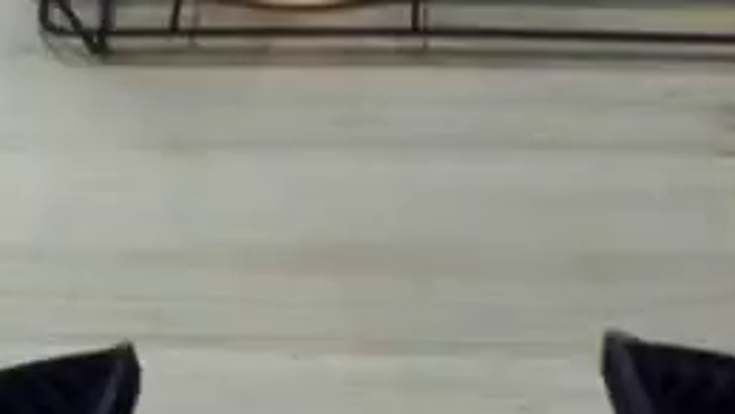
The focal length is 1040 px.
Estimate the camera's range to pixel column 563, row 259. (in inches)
That's 17.1 in.
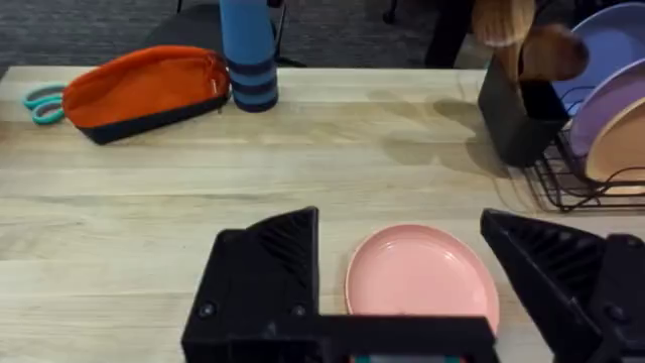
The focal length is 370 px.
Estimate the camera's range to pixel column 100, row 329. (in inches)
That's 16.4 in.
